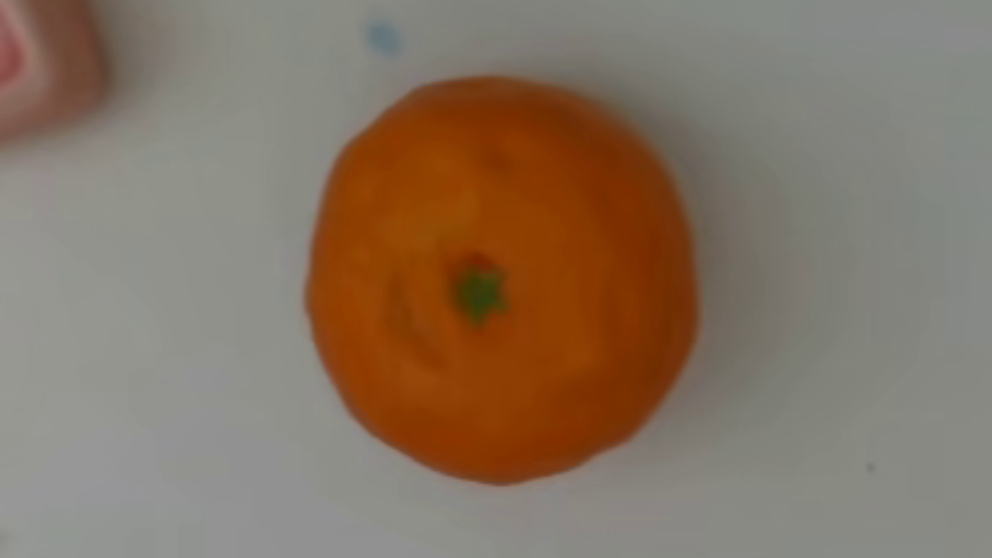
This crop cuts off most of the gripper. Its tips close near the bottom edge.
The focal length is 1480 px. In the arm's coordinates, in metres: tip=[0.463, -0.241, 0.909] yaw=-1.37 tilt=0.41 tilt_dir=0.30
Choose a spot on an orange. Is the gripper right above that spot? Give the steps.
Orange: pixel (502, 282)
Where the gripper would land: (529, 347)
Error right in the image ≈ -0.004 m
Error up in the image ≈ 0.011 m
Image right, in the arm's axes = (cos(yaw), sin(yaw)) = (cos(-1.37), sin(-1.37)) = (0.199, -0.980)
Image up, in the arm's axes = (-sin(yaw), cos(yaw)) = (0.980, 0.199)
Move = error right × image right + error up × image up = -0.004 × (0.199, -0.980) + 0.011 × (0.980, 0.199) = (0.010, 0.006) m
Goal = tip + move = (0.463, -0.241) + (0.010, 0.006) = (0.473, -0.235) m
Distance to move = √(0.010² + 0.006²) = 0.012 m
Lined up (within 0.02 m)? 0.012 < 0.02, so yes
